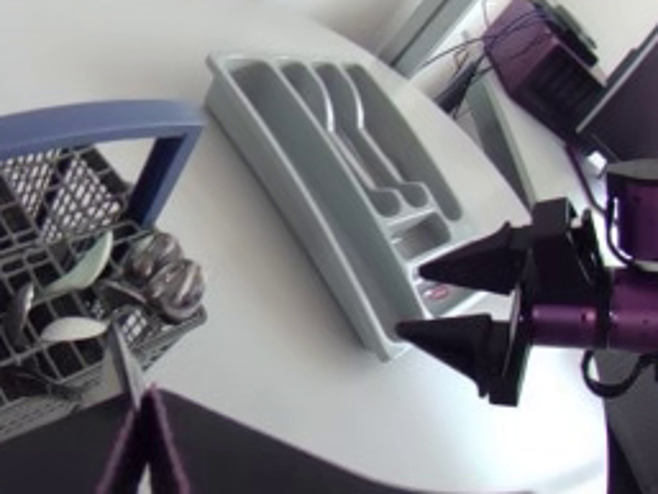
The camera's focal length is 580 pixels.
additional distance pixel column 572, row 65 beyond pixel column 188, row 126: 103.5 centimetres
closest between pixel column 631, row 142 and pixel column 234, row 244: pixel column 234, row 244
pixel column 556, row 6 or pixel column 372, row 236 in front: pixel column 372, row 236
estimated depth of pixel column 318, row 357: 51.2 centimetres
